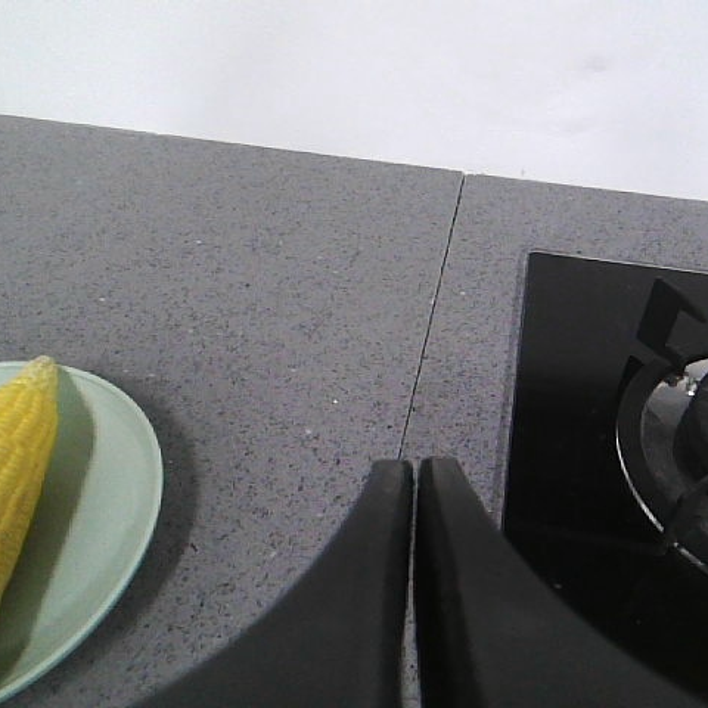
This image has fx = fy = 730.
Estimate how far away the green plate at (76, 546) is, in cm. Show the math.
Physical span ≈ 14.8 cm
Edges: (36, 678), (124, 394)
Span in pixels = √((124 − 36)² + (678 − 394)²) = 297 px
Depth = focal length × physical span ÷ span in pixels = 730 × 14.8 ÷ 297 = 36.4 cm
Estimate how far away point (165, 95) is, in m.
0.628
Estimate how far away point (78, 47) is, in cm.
61.1
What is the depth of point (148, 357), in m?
0.458
